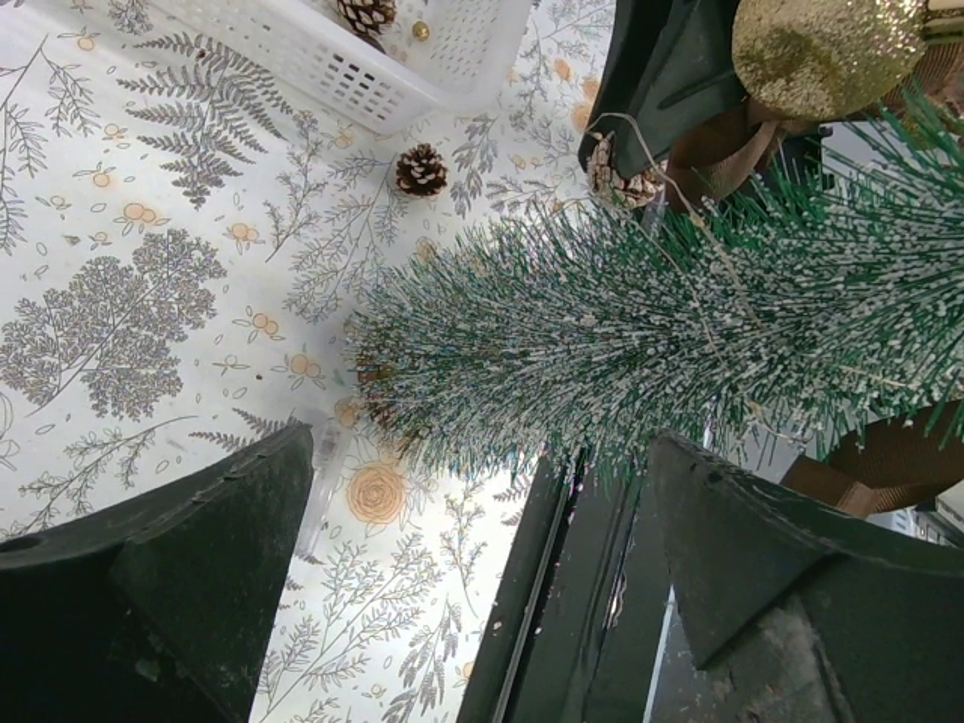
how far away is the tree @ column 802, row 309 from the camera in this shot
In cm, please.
~14.3 cm.
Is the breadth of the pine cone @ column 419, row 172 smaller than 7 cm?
Yep.
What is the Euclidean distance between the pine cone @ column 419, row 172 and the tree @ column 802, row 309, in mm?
~330 mm.
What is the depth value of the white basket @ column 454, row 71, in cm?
~41.6 cm.
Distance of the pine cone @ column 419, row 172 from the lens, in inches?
~16.6 in.
